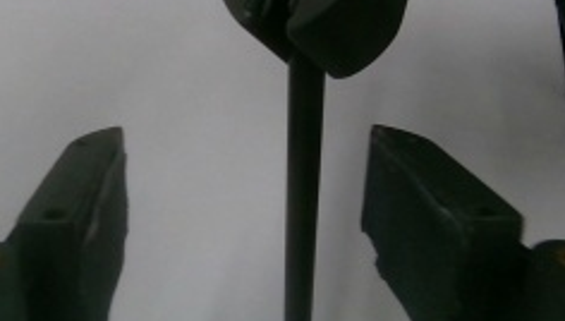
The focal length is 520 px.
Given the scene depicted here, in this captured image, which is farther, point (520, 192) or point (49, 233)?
point (520, 192)

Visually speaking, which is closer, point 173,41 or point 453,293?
point 453,293

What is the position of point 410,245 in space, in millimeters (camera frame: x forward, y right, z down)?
(88, 20, 13)

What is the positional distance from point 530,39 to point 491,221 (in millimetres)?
343

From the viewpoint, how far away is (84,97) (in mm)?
247

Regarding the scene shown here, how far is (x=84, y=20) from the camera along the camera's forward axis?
0.293 meters

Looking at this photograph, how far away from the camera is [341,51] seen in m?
0.073

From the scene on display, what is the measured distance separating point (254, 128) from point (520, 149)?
0.451 feet

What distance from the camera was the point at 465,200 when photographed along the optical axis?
0.080 meters

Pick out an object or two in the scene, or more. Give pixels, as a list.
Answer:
- thin dark pen (305, 243)

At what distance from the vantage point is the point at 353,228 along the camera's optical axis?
22.6 centimetres

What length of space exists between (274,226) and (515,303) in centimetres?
14.6

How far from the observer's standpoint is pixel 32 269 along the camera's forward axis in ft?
0.212

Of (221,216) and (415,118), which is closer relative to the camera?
(221,216)

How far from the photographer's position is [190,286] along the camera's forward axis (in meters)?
0.190

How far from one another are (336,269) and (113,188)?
141 millimetres

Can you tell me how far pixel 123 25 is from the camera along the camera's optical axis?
29.7 centimetres

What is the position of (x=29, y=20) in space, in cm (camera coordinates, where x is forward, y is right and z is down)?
(28.2, -14.8, -8.2)
